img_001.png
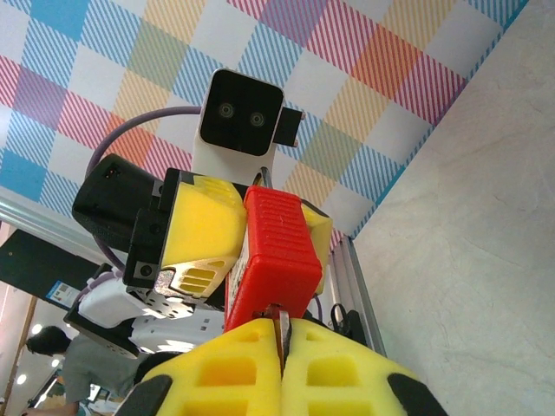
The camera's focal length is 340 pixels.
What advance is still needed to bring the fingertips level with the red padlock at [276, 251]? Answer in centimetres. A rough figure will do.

About 1 cm.

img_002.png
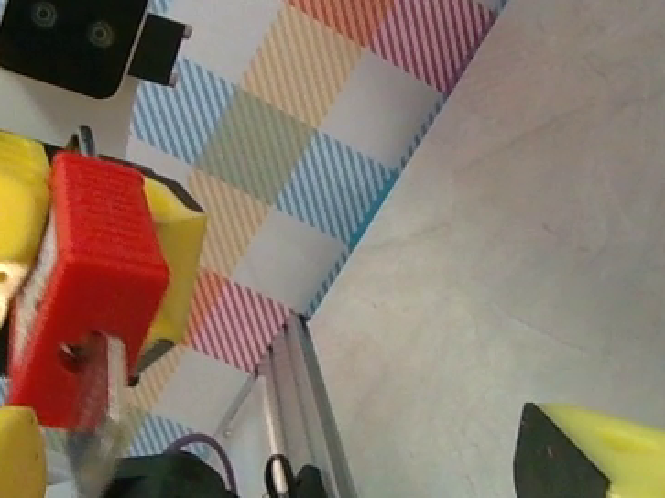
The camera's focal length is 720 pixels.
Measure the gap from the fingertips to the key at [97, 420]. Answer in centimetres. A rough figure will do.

4 cm from the fingertips.

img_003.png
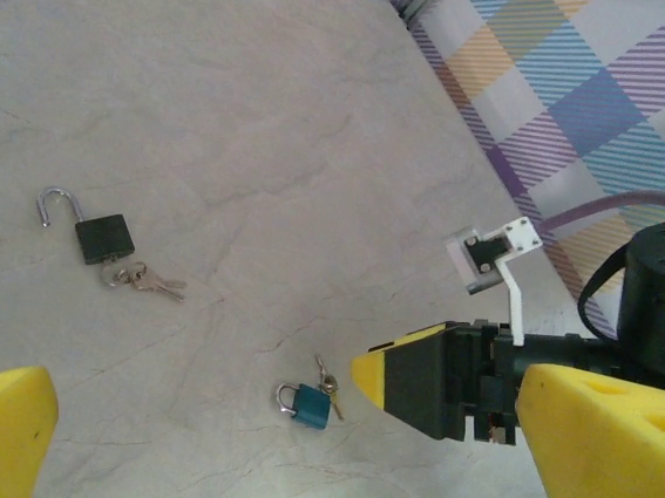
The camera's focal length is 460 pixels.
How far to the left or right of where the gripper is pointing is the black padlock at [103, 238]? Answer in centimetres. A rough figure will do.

Just about 12 cm left.

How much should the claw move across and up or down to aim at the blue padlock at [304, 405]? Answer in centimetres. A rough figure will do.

Go 1 cm right and 19 cm down.

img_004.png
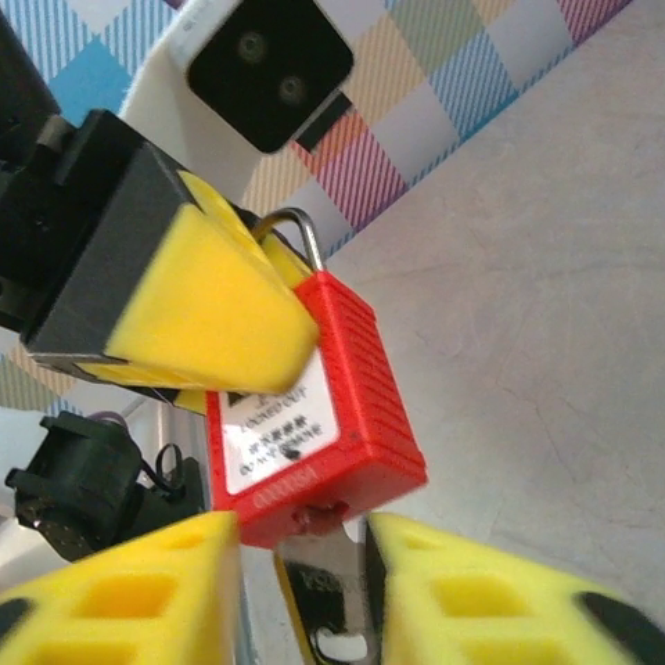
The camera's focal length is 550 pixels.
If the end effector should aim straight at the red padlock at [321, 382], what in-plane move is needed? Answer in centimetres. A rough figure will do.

0 cm right and 2 cm up, roughly.

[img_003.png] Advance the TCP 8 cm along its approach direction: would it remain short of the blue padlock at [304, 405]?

Yep.

